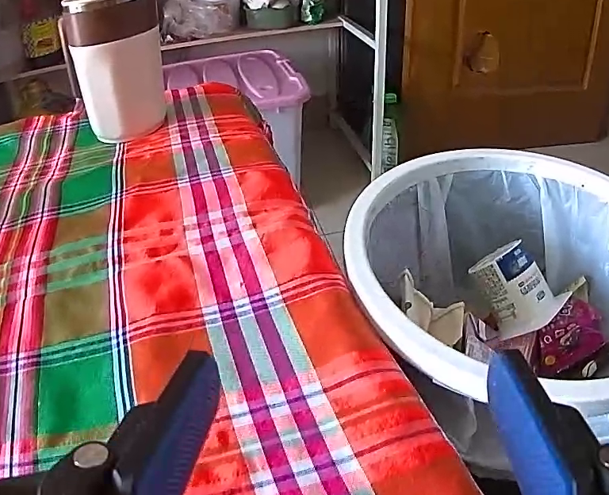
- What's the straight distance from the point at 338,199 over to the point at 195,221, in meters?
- ~0.922 meters
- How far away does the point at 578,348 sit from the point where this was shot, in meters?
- ~0.299 meters
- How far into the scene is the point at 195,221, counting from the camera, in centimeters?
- ~30.8 centimeters
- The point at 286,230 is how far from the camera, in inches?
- ~11.5 inches
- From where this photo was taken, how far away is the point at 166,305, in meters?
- ~0.250 meters
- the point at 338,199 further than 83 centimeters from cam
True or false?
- true
